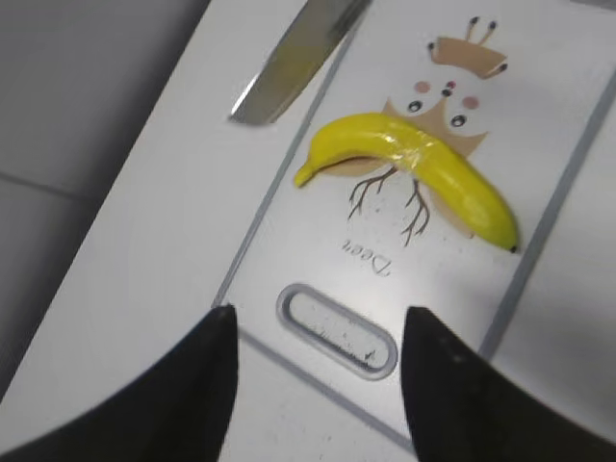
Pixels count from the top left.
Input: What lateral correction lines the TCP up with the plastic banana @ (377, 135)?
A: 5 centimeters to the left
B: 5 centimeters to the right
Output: B
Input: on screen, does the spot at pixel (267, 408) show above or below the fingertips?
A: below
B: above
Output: A
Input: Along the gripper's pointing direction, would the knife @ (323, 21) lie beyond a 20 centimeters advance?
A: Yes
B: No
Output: A
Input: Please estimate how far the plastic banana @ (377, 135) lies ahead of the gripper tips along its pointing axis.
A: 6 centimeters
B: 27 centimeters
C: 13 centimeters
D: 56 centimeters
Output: B
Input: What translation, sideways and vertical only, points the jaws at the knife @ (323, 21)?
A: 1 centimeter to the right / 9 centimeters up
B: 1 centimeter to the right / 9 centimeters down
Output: A
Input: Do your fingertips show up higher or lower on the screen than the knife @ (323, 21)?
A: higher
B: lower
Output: B
